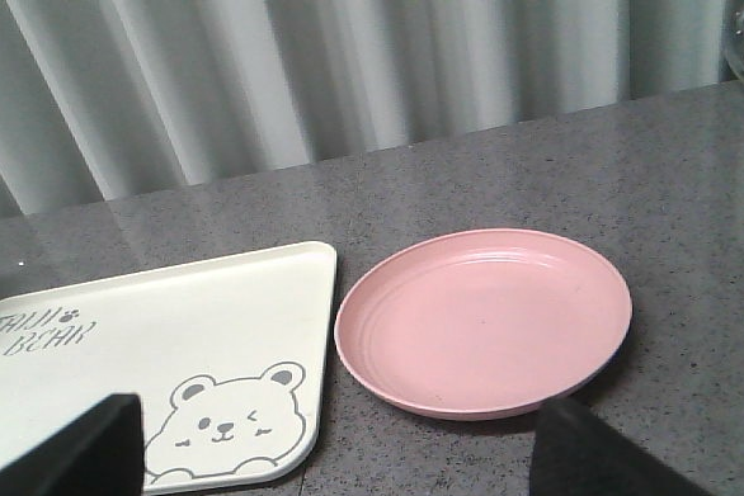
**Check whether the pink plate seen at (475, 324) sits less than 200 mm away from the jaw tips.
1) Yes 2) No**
2) No

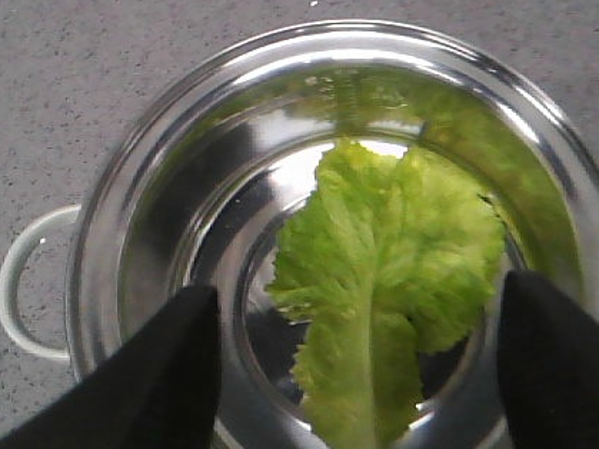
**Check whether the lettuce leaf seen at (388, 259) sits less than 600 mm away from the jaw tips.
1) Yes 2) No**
1) Yes

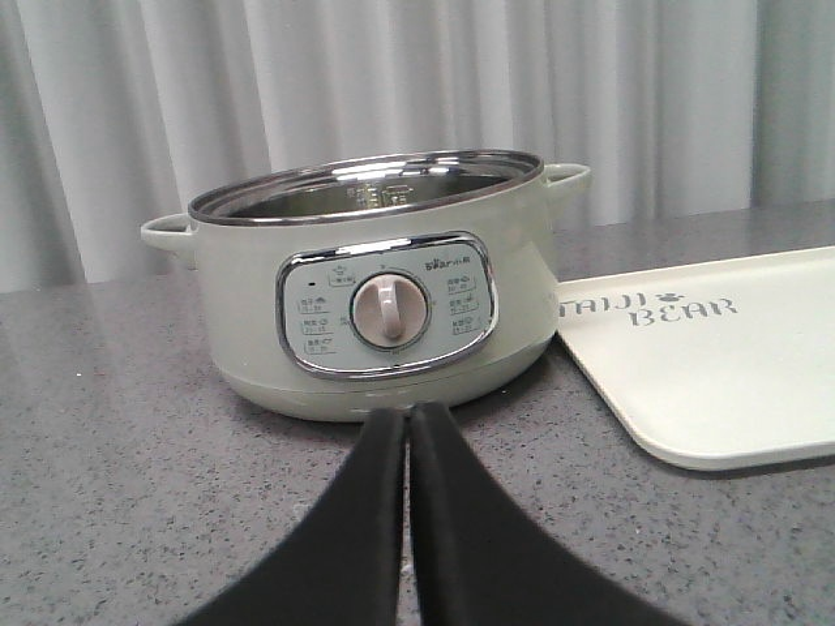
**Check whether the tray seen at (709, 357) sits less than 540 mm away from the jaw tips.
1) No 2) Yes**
2) Yes

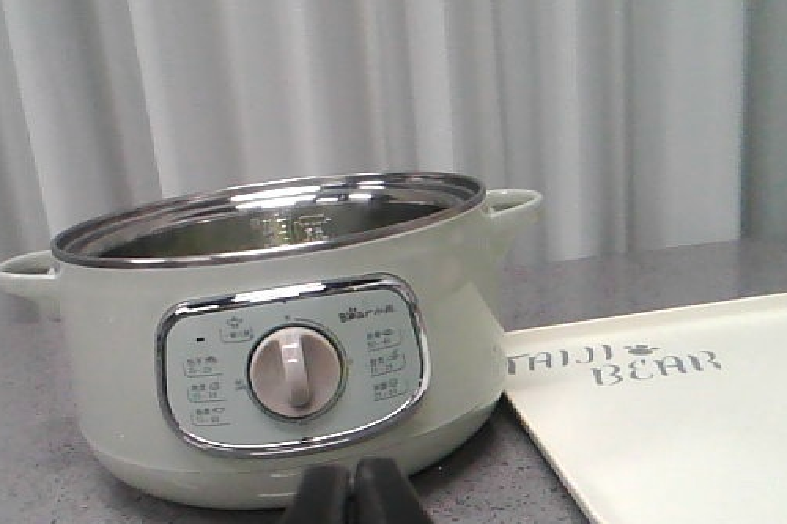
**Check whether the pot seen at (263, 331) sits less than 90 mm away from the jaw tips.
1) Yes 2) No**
2) No

